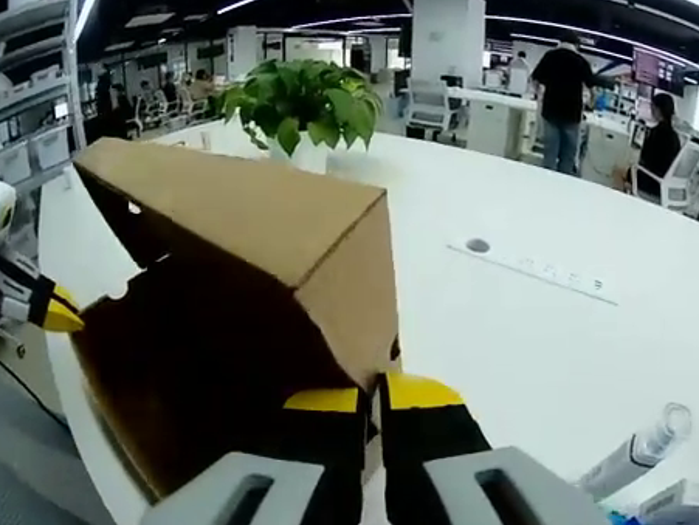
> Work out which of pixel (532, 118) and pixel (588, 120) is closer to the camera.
pixel (588, 120)
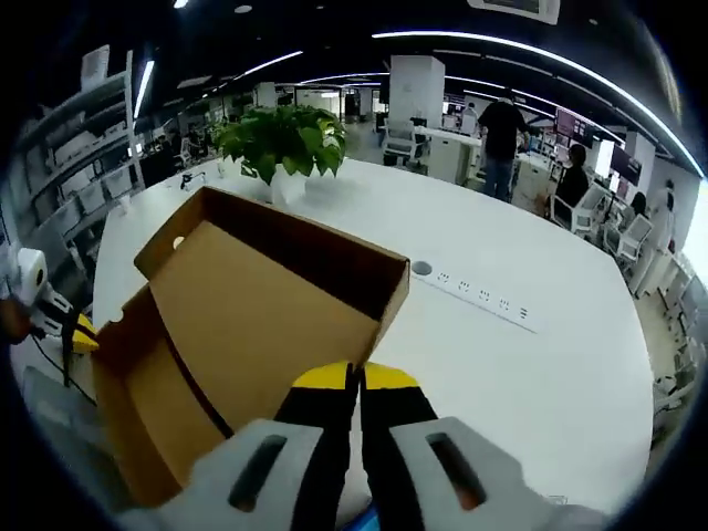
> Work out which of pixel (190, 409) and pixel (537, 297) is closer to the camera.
pixel (190, 409)
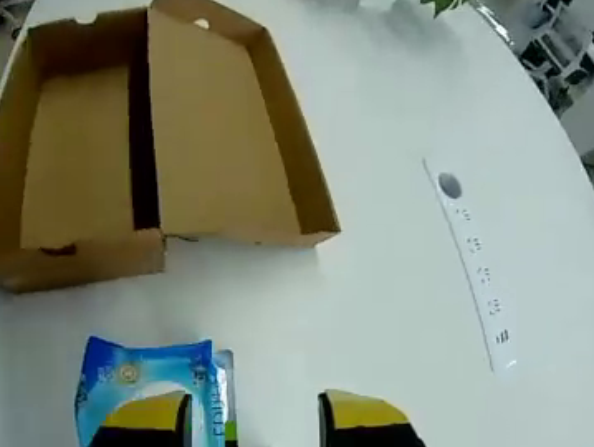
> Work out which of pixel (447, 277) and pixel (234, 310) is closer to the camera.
pixel (234, 310)
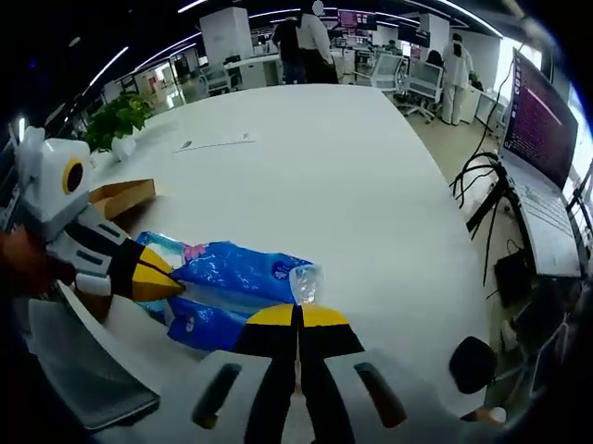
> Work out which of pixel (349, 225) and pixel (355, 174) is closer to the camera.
pixel (349, 225)
